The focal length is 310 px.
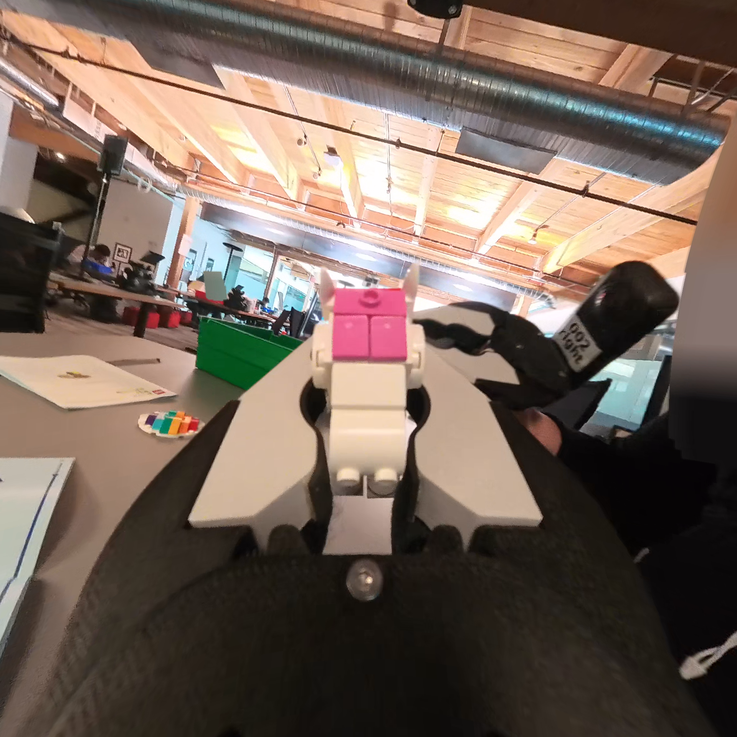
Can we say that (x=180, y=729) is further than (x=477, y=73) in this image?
No

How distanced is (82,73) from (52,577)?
6725 mm

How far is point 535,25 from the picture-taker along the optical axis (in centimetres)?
224.5

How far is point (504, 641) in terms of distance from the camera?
0.044 metres

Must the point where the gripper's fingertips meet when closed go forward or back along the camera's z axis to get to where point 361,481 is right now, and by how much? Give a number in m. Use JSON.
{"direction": "back", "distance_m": 0.075}

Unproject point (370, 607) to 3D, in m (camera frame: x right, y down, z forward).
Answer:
(0.000, 0.037, 0.047)

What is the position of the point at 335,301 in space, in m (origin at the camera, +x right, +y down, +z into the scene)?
(-0.008, -0.017, 0.079)

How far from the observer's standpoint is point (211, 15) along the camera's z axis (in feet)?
6.778

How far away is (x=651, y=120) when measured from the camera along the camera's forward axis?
1890 mm

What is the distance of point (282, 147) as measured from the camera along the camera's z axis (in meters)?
4.959

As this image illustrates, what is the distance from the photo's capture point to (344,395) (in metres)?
0.065

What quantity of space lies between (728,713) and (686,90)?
12.422 ft

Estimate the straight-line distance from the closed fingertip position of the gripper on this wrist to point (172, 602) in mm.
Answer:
120

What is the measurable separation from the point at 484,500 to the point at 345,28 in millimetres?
2930

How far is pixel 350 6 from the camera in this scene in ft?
8.190

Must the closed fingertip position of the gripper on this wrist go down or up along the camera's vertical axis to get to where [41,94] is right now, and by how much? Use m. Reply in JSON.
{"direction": "up", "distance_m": 3.571}

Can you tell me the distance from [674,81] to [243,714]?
3751 mm

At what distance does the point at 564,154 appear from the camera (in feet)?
7.221

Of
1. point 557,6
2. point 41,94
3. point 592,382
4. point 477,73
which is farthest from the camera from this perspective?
point 41,94

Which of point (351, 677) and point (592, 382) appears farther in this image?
point (592, 382)

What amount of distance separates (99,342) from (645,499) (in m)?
0.848

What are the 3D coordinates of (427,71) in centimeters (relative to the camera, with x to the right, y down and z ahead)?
(37.9, -189.5, 197.6)

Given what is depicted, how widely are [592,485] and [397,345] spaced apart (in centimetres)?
38.8

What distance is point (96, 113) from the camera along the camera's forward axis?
16.192 ft

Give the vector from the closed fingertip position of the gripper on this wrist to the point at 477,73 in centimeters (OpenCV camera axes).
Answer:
(68.3, -183.1, 178.2)

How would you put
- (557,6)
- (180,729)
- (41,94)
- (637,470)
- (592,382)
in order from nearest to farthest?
(180,729) < (637,470) < (592,382) < (557,6) < (41,94)

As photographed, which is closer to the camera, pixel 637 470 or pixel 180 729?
pixel 180 729
